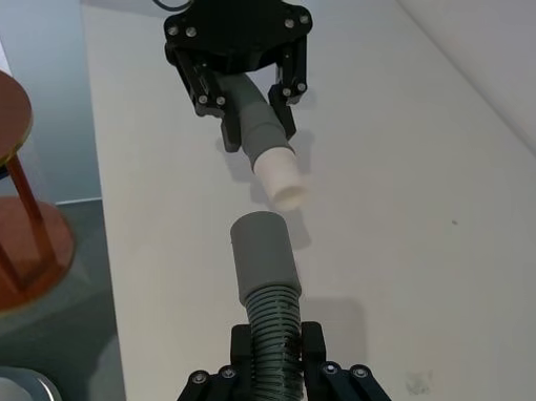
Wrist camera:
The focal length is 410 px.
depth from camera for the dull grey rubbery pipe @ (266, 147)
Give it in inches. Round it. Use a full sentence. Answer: In camera coordinates, the dull grey rubbery pipe @ (266, 147) has a depth of 9 inches.
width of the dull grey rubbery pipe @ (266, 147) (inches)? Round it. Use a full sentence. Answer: The breadth of the dull grey rubbery pipe @ (266, 147) is about 1 inch.
